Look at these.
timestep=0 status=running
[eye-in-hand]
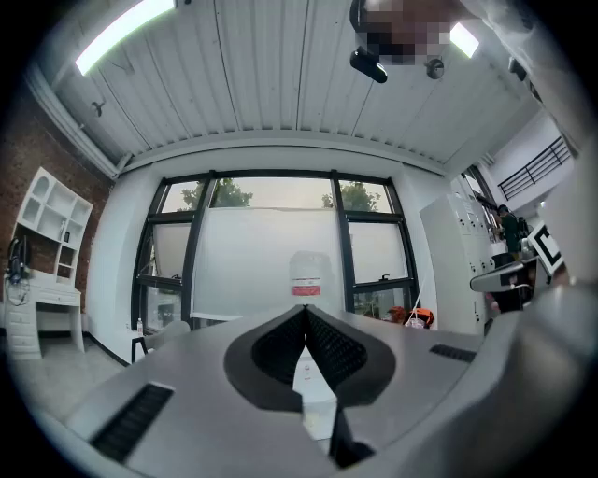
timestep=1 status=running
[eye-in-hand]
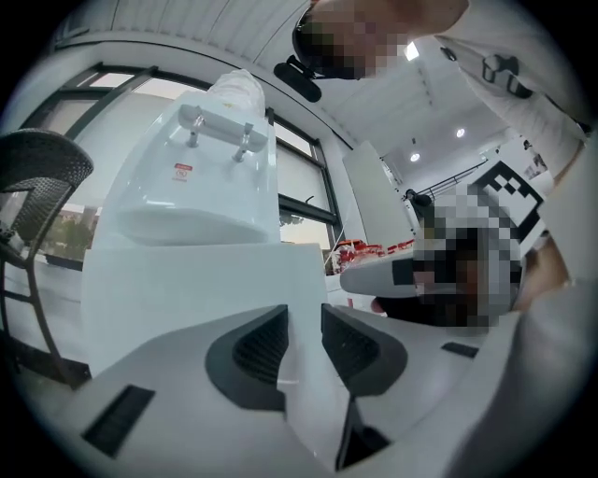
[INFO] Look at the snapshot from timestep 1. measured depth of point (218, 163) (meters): 0.25
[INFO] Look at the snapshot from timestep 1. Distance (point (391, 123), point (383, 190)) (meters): 2.05
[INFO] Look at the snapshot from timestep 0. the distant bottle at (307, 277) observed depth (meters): 0.78
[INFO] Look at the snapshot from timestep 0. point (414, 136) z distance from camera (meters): 1.37
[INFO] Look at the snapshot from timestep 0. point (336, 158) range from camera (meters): 1.62
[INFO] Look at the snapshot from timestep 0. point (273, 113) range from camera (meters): 1.25
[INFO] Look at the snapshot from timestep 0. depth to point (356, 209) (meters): 1.70
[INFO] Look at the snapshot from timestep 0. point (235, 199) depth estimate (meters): 1.64
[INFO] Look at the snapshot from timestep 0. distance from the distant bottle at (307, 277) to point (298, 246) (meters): 0.71
